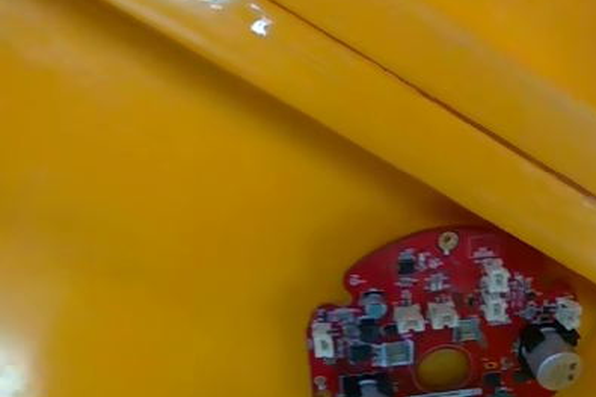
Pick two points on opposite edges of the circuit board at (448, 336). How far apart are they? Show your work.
Real span ≈ 8.8 cm
Opposite edges: (308, 351), (576, 323)
Span in pixels = sqrt((576 - 308)^2 + (351 - 323)^2) = 269 px
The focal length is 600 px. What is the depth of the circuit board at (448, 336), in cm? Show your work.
Distance = focal length * real span / span in pixels = 600 * 8.8 / 269 = 19.6 cm
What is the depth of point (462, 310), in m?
0.193
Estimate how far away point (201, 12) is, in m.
0.109
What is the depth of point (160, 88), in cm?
17.3
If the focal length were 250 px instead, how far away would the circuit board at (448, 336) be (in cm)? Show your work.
Distance = focal length * real span / span in pixels = 250 * 8.8 / 269 = 8.2 cm
